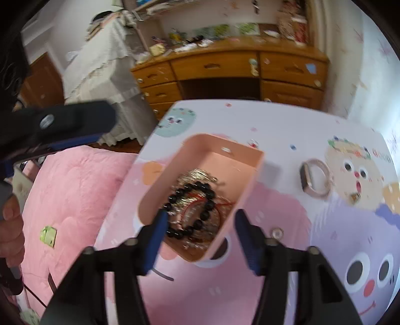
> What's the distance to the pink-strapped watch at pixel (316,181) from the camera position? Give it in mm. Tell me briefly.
Roughly 202 millimetres.
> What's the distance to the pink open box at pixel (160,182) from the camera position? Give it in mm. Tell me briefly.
Roughly 236 millimetres.
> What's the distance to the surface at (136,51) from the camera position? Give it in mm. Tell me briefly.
Roughly 823 millimetres.
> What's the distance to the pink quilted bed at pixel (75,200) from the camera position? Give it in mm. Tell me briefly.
Roughly 527 millimetres.
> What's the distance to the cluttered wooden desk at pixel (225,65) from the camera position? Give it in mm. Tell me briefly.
Roughly 628 millimetres.
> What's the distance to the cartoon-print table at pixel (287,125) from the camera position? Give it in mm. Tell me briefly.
Roughly 281 millimetres.
